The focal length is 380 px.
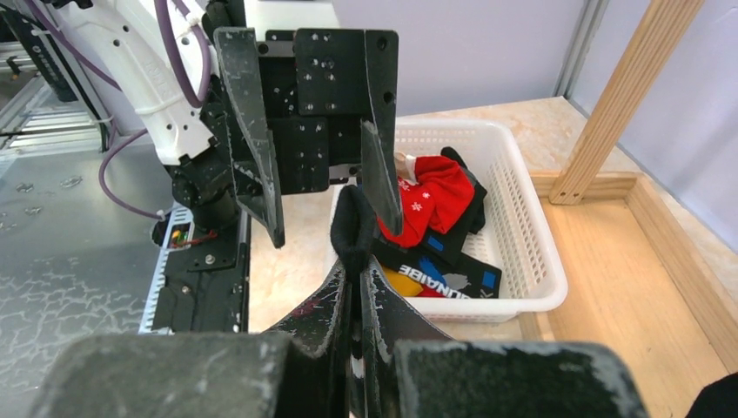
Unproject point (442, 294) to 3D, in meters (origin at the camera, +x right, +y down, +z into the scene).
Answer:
(0.092, 0.104, 0.473)

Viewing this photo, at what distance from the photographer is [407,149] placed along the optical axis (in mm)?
634

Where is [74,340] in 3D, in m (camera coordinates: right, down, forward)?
(-0.374, 0.163, 0.471)

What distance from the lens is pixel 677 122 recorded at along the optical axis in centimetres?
63.7

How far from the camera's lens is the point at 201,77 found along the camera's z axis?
13.15 inches

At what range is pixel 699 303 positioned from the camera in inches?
18.40

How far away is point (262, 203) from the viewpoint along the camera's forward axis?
20.9 cm

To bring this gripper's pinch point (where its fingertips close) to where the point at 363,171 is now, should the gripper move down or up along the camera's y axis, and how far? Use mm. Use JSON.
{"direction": "up", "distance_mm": 44}

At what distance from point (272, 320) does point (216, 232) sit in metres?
0.18

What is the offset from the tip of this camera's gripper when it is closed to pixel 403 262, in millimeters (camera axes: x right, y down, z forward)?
(48, 45, 337)

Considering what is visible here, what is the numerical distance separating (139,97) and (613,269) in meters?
0.66

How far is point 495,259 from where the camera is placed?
541 mm

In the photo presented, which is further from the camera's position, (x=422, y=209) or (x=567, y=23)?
(x=567, y=23)

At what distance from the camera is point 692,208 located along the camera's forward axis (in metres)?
0.62

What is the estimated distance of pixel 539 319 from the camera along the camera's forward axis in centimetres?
42.6

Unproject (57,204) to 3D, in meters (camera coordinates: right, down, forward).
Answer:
(-0.541, -0.013, 0.646)

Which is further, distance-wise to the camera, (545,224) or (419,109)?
(419,109)

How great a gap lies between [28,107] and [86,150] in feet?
0.95

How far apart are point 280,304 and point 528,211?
0.35 m

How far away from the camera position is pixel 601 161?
1.802 ft

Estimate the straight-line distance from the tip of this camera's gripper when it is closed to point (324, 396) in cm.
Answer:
9.6

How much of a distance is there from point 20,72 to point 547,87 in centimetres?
139.9

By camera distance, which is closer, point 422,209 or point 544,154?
point 422,209

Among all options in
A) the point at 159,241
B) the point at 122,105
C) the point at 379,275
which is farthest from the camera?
the point at 122,105

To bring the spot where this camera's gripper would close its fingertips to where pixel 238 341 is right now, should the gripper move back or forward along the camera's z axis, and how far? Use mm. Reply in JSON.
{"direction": "back", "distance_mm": 116}

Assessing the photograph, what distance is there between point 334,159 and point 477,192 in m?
0.38

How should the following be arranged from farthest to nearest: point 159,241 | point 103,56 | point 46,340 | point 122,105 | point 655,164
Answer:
point 122,105 > point 655,164 > point 159,241 > point 46,340 > point 103,56
